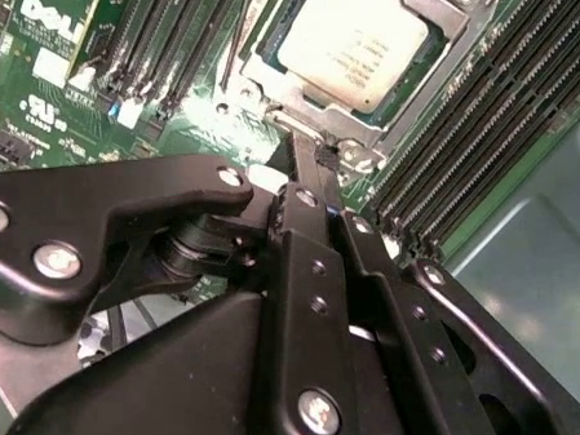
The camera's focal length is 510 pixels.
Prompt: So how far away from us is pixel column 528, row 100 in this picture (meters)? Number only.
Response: 0.191

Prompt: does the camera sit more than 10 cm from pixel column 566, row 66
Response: yes

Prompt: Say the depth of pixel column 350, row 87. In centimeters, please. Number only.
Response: 18.6

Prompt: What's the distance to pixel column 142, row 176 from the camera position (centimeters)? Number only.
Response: 9.6

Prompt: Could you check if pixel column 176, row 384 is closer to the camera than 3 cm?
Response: no

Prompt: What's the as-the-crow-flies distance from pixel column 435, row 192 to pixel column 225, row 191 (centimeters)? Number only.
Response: 12.8

